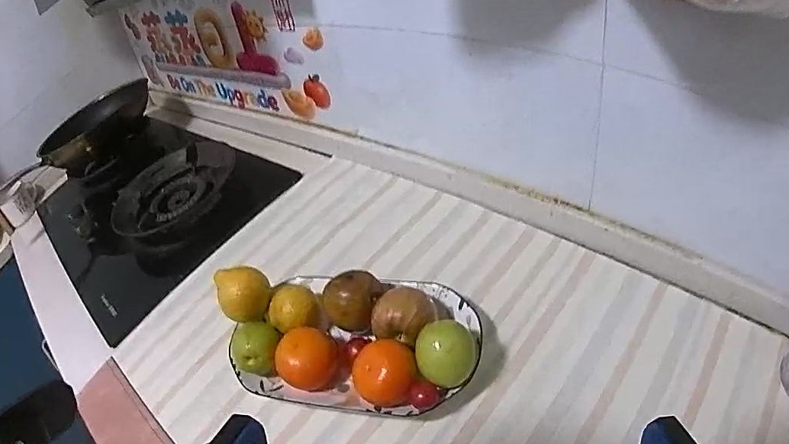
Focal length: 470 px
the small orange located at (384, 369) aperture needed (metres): 0.06
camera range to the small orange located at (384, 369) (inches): 16
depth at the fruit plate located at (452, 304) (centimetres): 50
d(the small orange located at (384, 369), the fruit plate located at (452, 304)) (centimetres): 12
